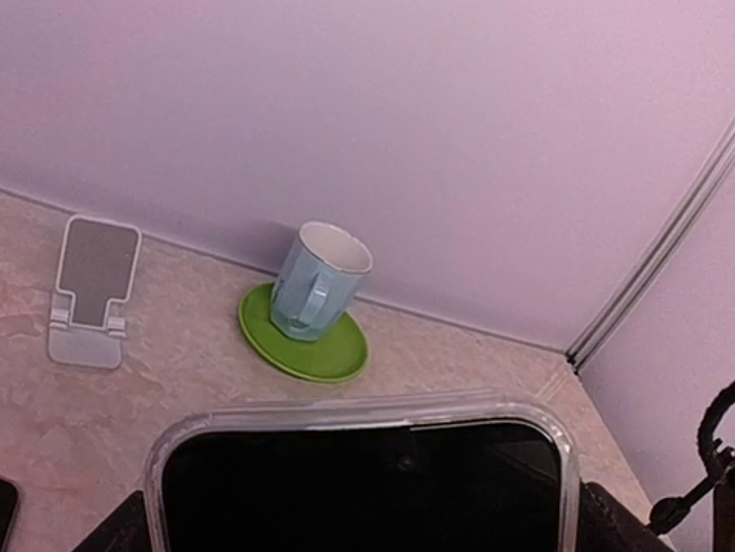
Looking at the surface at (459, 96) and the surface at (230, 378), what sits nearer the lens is the surface at (230, 378).
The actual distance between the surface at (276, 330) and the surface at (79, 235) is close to 24.1 centimetres.
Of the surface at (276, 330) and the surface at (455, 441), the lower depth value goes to the surface at (455, 441).
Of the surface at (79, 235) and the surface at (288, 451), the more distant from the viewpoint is the surface at (79, 235).
